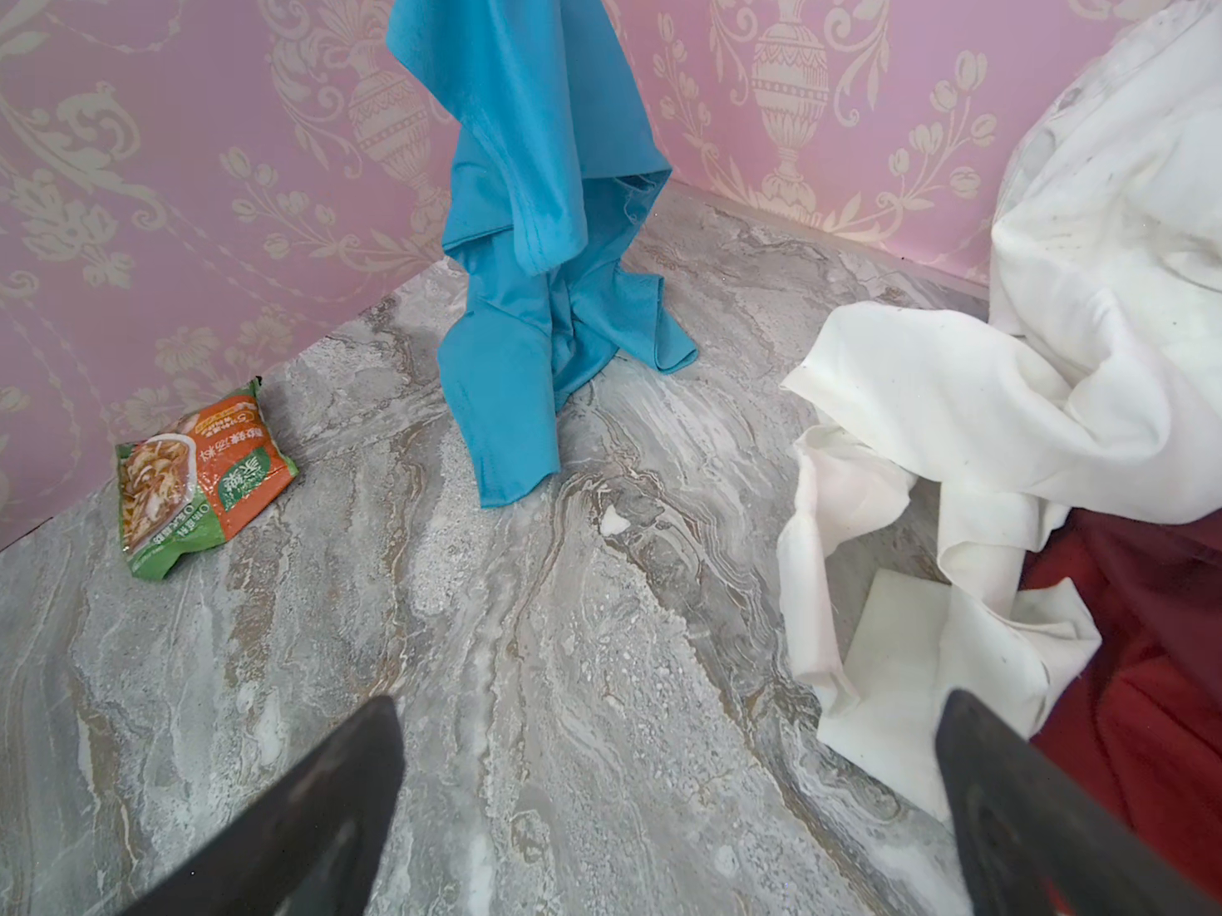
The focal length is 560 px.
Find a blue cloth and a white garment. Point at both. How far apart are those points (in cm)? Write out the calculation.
Blue cloth: at (502, 34), depth ≈ 27.2 cm
White garment: at (1150, 363), depth ≈ 21.0 cm
Offset across the image ≈ 30.4 cm
Depth offset = 27.2 − 21.0 = 6.2 cm
Distance = √(offset across the image² + depth offset²) = √(30.4² + 6.2²) = 31.0 cm
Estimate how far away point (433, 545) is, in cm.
37.8
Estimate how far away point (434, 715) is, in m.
0.31
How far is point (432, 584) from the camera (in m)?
0.36
